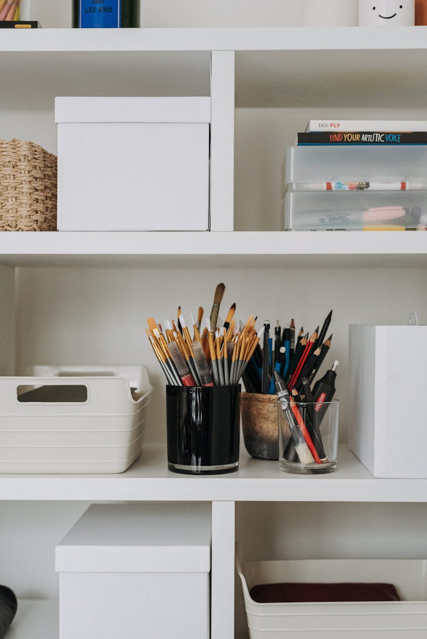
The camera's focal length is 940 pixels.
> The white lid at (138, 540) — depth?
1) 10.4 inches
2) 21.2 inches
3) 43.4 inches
3) 43.4 inches
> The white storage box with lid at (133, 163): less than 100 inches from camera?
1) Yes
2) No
1) Yes
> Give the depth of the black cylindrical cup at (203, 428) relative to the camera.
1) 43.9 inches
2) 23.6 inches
1) 43.9 inches
